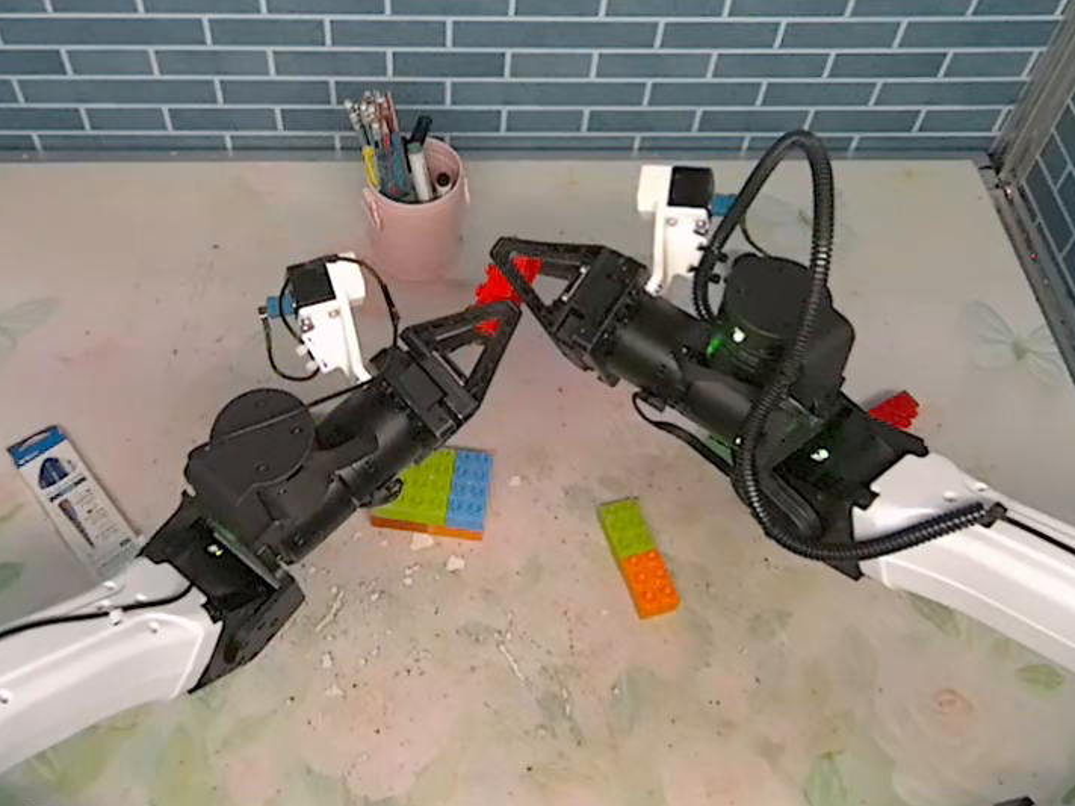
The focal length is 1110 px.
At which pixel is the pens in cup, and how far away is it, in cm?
(392, 161), 103.6 cm
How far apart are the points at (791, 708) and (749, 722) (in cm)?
3.9
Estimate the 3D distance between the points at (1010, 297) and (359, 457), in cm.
78.0
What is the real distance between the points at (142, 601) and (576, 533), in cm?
46.9
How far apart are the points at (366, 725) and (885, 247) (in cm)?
71.9
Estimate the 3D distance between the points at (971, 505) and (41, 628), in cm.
46.0
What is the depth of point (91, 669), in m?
0.528
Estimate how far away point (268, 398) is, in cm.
60.8
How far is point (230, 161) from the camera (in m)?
1.277
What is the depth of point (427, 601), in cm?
91.6
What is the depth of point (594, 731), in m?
0.852
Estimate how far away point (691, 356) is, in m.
0.664
